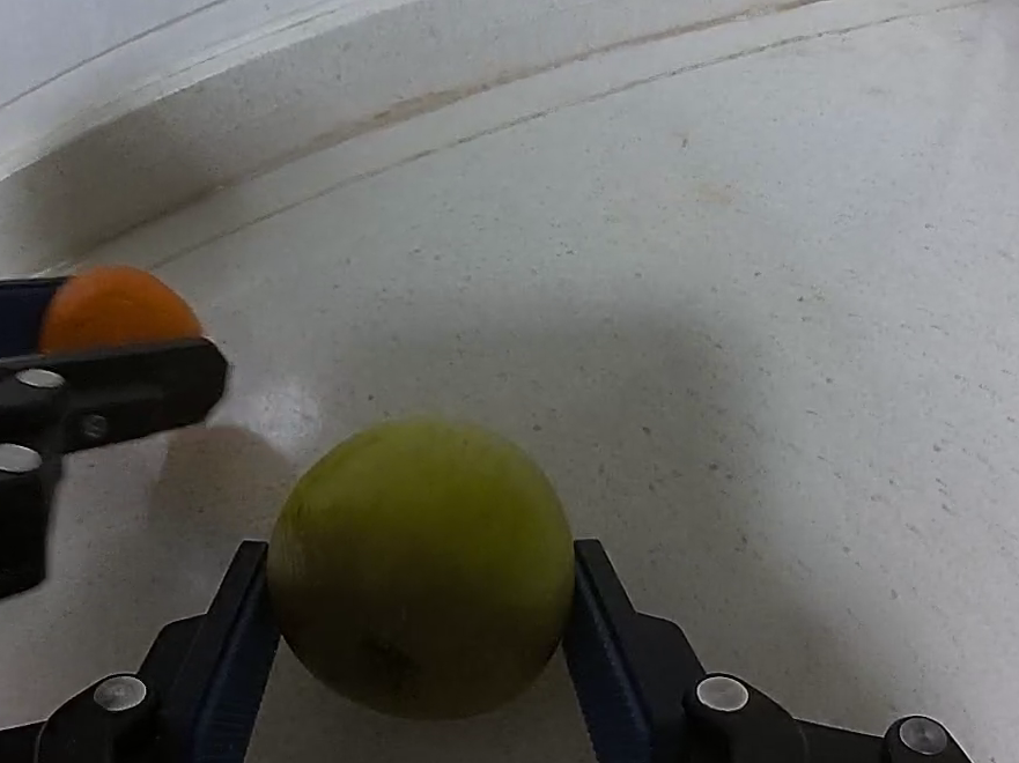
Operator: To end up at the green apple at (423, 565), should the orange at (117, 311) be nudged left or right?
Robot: right
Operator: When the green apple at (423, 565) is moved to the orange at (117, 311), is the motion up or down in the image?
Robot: up
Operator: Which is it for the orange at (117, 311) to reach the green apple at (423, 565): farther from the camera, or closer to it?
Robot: closer
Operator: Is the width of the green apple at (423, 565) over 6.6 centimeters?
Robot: no
